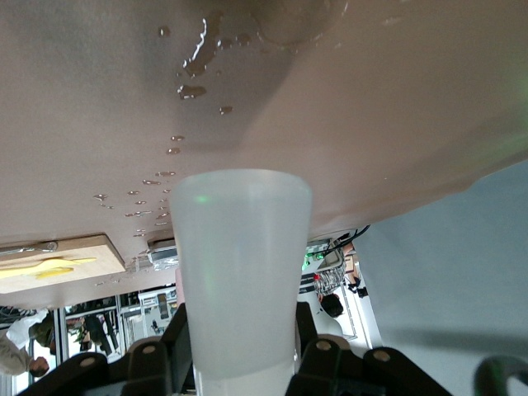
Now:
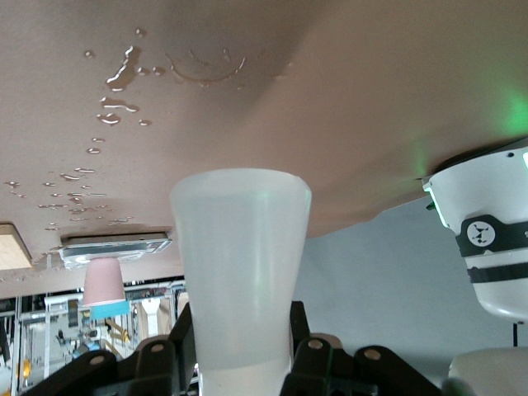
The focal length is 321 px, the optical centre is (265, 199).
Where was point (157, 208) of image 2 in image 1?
hidden
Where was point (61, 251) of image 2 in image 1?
[149, 254]
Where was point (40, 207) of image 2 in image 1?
[126, 216]
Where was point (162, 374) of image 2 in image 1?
on the gripper
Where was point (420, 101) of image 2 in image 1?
out of view
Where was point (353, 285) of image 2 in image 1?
[441, 264]
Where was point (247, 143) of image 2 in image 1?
[337, 118]
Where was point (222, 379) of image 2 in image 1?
moved
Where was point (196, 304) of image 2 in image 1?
moved
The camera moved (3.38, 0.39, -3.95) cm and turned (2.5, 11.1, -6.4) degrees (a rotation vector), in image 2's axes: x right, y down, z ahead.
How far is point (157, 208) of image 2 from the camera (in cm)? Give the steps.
Same point in image 1: hidden, so can't triangulate
Estimated depth ≈ 50.1 cm
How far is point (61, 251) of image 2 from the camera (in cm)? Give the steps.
Same point in image 1: (149, 254)
Lens distortion: small
Without the rotation = (149, 254) rotated by (-2.5, -11.1, 6.4) degrees = (64, 256)
Parallax in y = 256 − 251 = 5 px, too small to triangulate
Estimated depth ≈ 57.4 cm
